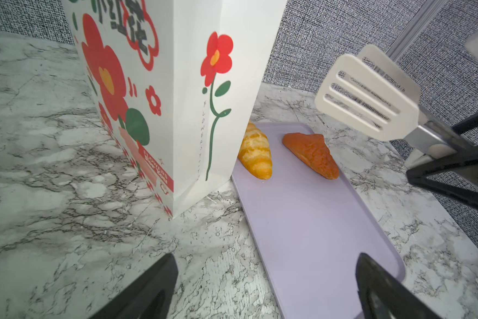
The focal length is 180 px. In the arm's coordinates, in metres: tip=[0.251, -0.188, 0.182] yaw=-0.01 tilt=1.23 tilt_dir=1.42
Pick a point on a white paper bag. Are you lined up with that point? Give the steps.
White paper bag: pixel (173, 51)
Where the gripper would land, going straight down: (208, 306)
Offset right in the picture ≈ -0.071 m
Offset up in the picture ≈ 0.087 m
Picture right, in the arm's axes = (cos(yaw), sin(yaw)) = (cos(-0.01), sin(-0.01)) = (1.000, -0.010)
Picture up, in the arm's axes = (-sin(yaw), cos(yaw)) = (0.010, 1.000)
Move = offset right × picture right + offset up × picture up = -0.071 × (1.000, -0.010) + 0.087 × (0.010, 1.000) = (-0.070, 0.088) m
Goal = tip + move = (0.251, -0.188) + (-0.070, 0.088) = (0.181, -0.100) m
Length of the move = √((-0.070)² + 0.088²) = 0.112 m
Lined up (within 0.02 m)? 0.112 ≥ 0.02, so no
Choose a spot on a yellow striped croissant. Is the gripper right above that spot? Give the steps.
Yellow striped croissant: pixel (254, 153)
Where the gripper would land, going straight down: (208, 306)
Offset right in the picture ≈ 0.037 m
Offset up in the picture ≈ 0.208 m
Picture right, in the arm's axes = (cos(yaw), sin(yaw)) = (cos(-0.01), sin(-0.01)) = (1.000, -0.010)
Picture up, in the arm's axes = (-sin(yaw), cos(yaw)) = (0.010, 1.000)
Move = offset right × picture right + offset up × picture up = 0.037 × (1.000, -0.010) + 0.208 × (0.010, 1.000) = (0.039, 0.208) m
Goal = tip + move = (0.251, -0.188) + (0.039, 0.208) = (0.290, 0.020) m
Length of the move = √(0.039² + 0.208²) = 0.212 m
Lined up (within 0.02 m)? 0.212 ≥ 0.02, so no
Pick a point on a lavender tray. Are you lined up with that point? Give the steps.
Lavender tray: pixel (314, 225)
Where the gripper would land, going straight down: (208, 306)
Offset right in the picture ≈ 0.168 m
Offset up in the picture ≈ 0.115 m
Picture right, in the arm's axes = (cos(yaw), sin(yaw)) = (cos(-0.01), sin(-0.01)) = (1.000, -0.010)
Picture up, in the arm's axes = (-sin(yaw), cos(yaw)) = (0.010, 1.000)
Move = offset right × picture right + offset up × picture up = 0.168 × (1.000, -0.010) + 0.115 × (0.010, 1.000) = (0.169, 0.113) m
Goal = tip + move = (0.251, -0.188) + (0.169, 0.113) = (0.420, -0.075) m
Length of the move = √(0.169² + 0.113²) = 0.203 m
Lined up (within 0.02 m)? 0.203 ≥ 0.02, so no
